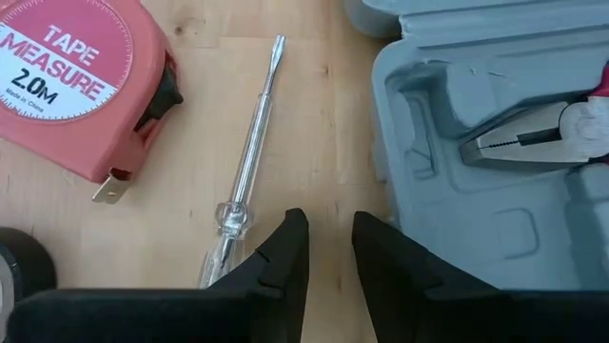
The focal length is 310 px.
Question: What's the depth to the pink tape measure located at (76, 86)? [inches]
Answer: Looks like 3.5 inches.

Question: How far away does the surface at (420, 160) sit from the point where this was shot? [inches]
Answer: That's 4.2 inches.

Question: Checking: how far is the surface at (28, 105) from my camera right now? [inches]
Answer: The depth is 3.4 inches.

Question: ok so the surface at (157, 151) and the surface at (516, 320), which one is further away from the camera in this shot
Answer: I'd go with the surface at (157, 151).

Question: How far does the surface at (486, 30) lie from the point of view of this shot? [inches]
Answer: It's 4.0 inches away.

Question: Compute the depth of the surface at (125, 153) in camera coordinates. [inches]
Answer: Somewhere near 3.7 inches.

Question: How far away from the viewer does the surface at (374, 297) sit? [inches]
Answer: Around 3.4 inches.

